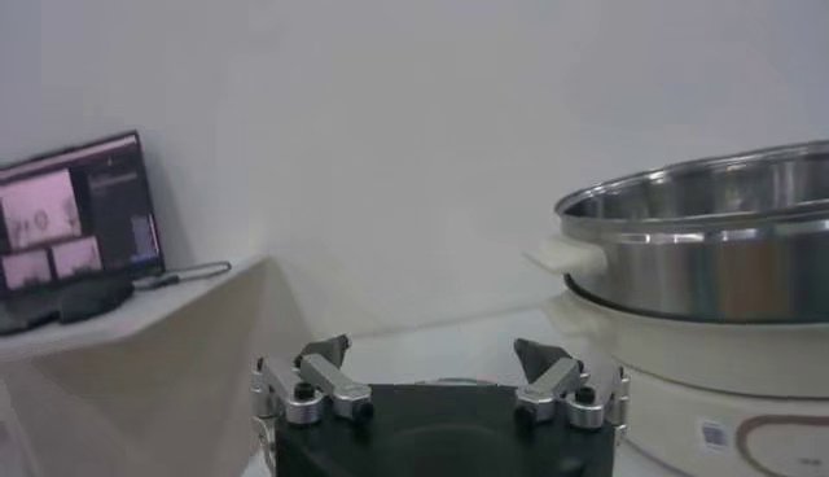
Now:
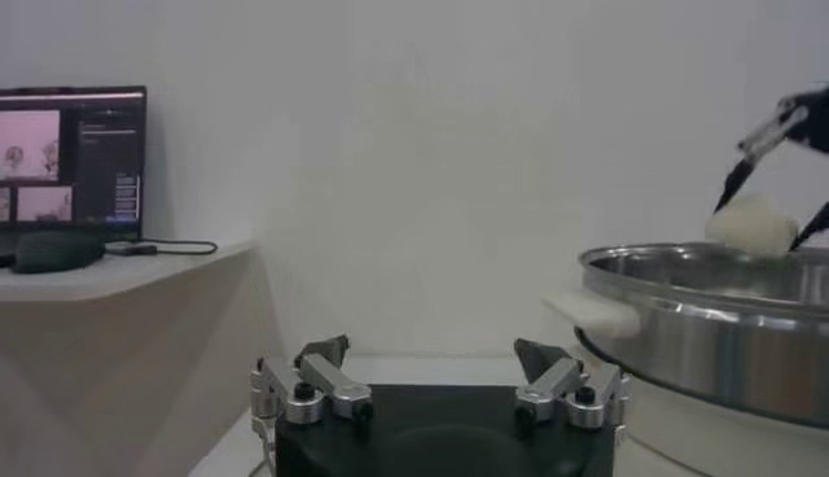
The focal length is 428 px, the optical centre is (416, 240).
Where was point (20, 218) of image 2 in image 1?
[60, 274]
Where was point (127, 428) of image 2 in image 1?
[197, 441]
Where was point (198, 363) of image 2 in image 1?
[245, 372]
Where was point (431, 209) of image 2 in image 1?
[426, 185]
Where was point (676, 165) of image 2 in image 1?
[662, 87]
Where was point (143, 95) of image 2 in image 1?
[136, 139]
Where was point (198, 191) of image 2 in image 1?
[207, 215]
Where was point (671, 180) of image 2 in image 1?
[659, 104]
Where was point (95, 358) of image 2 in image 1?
[154, 385]
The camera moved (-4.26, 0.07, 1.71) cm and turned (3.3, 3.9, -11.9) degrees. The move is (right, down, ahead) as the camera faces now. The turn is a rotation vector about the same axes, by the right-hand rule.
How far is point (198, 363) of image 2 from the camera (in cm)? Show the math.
Match in image 1: (245, 372)
Lens distortion: small
With the camera's turn undone = (245, 372) rotated by (-3.3, -3.9, 11.9) degrees = (179, 361)
Disparity in x = 179 - 198 = -19 px
Pixels from centre = 179 - 416 = -237 px
Depth = (focal length * move right - pixels from centre * move ahead) / disparity = (428 * (-4.26) - (-237) * 1.71) / (-19) = (-1823.28 - (-405.27)) / (-19) = -1418.01 / (-19) = 74.6 cm
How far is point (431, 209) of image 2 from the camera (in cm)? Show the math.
Match in image 1: (426, 185)
Lens distortion: small
With the camera's turn undone = (426, 185) rotated by (-3.3, -3.9, 11.9) degrees = (406, 210)
Disparity in x = 406 - 431 = -25 px
Pixels from centre = 406 - 416 = -10 px
Depth = (focal length * move right - pixels from centre * move ahead) / disparity = (428 * (-4.26) - (-10) * 1.71) / (-25) = (-1823.28 - (-17.1)) / (-25) = -1806.18 / (-25) = 72.2 cm
